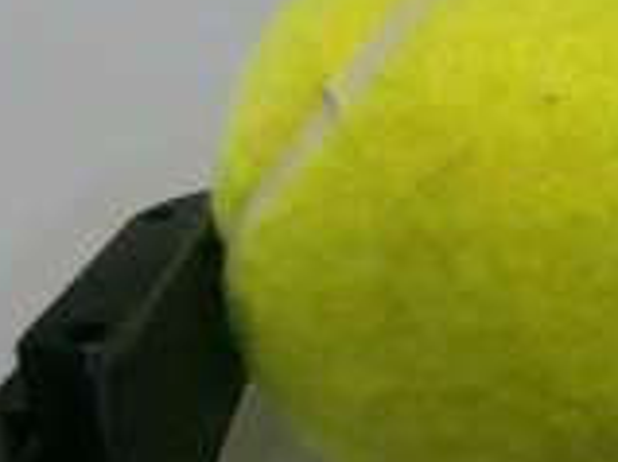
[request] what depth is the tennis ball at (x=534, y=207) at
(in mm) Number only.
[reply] 61
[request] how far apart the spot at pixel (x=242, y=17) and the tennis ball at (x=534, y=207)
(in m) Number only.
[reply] 0.102
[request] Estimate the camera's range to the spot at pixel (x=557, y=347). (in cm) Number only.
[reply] 6.2
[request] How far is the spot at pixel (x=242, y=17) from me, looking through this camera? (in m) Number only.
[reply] 0.153
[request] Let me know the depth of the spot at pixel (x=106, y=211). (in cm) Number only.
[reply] 13.1
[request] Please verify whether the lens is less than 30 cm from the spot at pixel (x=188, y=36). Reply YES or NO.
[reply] YES
